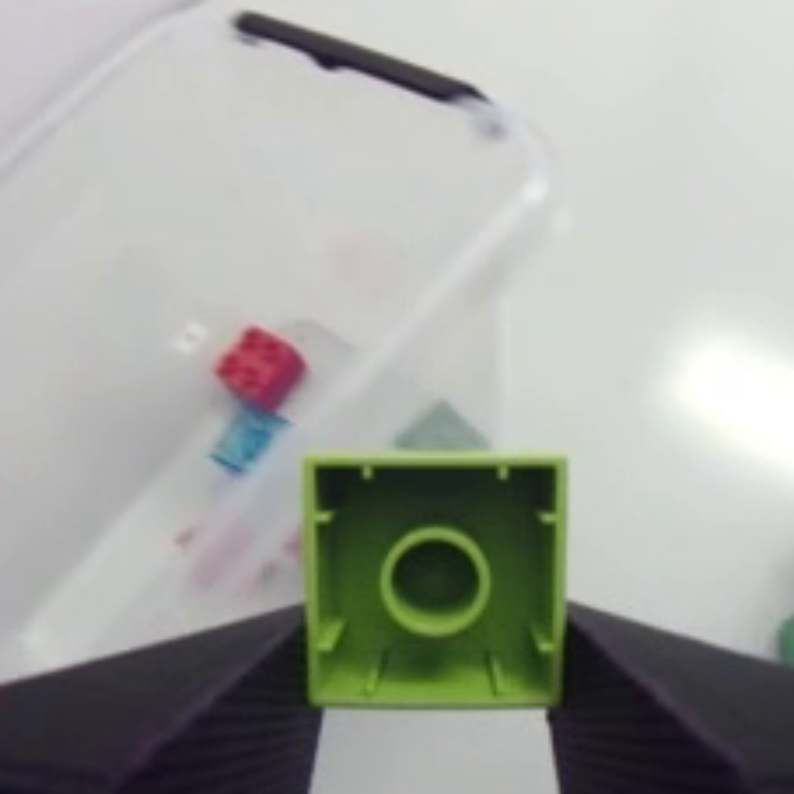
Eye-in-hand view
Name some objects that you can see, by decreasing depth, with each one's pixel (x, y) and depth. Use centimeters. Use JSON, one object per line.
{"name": "red block", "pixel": [260, 369], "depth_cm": 37.2}
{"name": "blue block", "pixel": [250, 431], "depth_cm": 36.6}

